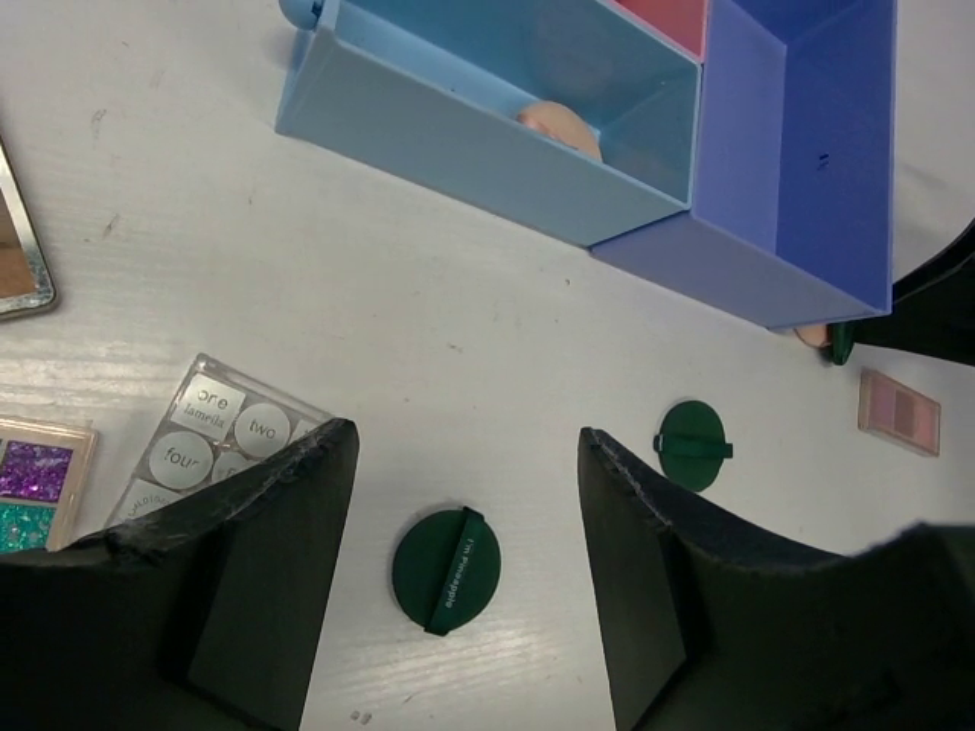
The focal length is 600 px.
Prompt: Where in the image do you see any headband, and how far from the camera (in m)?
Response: not found

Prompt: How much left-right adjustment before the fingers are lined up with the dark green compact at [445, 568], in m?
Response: 0.012 m left

